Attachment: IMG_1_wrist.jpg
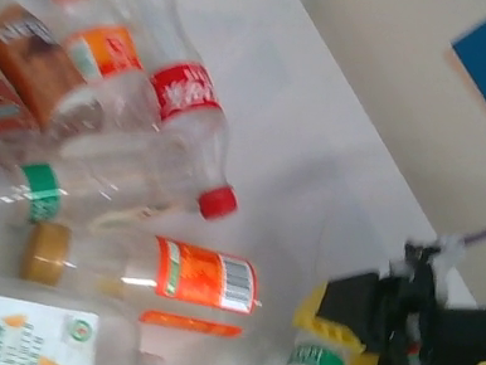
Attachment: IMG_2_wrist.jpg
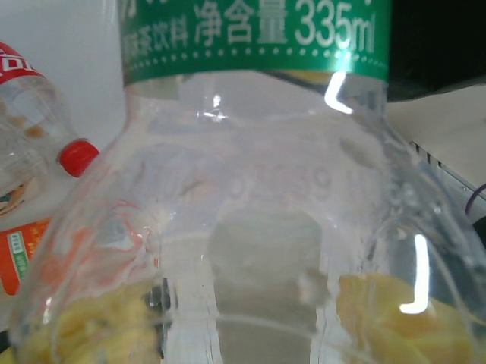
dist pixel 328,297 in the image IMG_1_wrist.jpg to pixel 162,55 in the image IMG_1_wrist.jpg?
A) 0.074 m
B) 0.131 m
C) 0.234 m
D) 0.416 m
C
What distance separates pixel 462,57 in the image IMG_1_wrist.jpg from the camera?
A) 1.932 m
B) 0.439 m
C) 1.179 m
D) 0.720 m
D
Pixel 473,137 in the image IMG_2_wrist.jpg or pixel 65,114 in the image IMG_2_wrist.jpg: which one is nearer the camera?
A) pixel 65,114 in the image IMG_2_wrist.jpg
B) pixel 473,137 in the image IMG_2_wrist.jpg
A
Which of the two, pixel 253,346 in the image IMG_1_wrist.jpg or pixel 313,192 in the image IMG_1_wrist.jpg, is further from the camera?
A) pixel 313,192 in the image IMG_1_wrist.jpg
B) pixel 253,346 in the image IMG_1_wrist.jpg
A
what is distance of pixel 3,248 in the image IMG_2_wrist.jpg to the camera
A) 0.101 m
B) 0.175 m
B
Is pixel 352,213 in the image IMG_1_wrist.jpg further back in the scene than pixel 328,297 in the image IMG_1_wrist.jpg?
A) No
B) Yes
B
